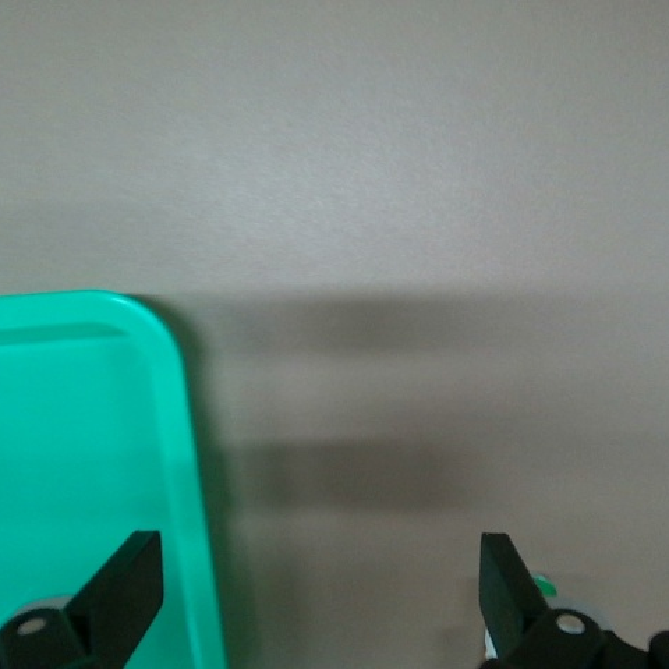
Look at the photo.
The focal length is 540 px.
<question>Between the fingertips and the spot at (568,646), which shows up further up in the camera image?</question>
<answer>the fingertips</answer>
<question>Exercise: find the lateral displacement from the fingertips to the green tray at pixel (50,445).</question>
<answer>0.147 m left</answer>
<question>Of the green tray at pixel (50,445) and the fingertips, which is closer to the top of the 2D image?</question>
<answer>the green tray at pixel (50,445)</answer>
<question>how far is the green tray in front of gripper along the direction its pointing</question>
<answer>around 0.111 m</answer>
